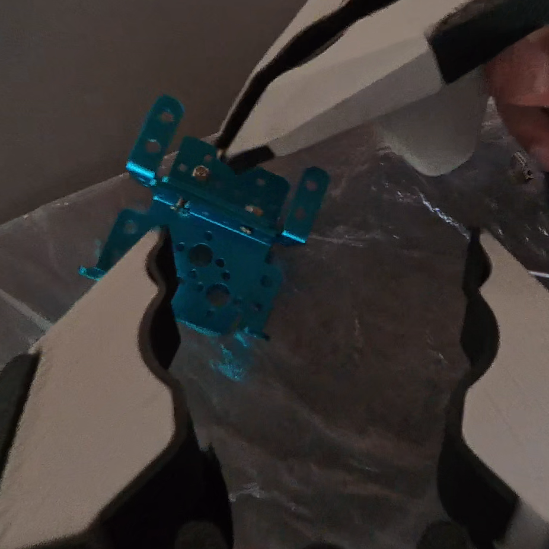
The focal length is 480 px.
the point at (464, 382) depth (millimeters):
162
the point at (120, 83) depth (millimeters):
194
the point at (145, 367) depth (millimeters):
87
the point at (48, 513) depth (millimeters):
66
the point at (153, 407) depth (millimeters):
79
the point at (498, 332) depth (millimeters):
88
